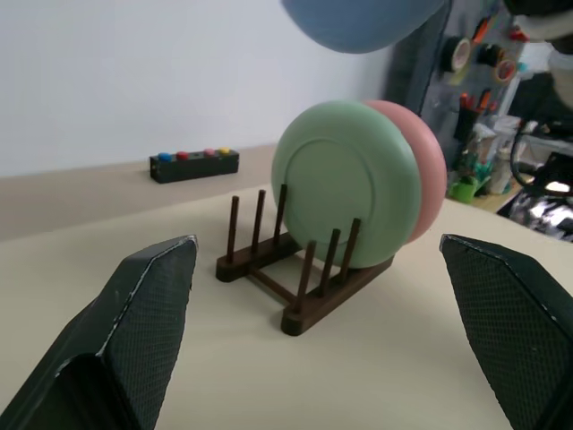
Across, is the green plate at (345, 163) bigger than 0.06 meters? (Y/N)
Y
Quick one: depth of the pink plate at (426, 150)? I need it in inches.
It's roughly 15.0 inches from the lens.
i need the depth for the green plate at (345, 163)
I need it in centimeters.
The camera is 35.6 centimeters from the green plate at (345, 163).
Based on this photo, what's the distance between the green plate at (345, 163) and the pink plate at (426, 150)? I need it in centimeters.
Straight line: 9.7 centimeters.
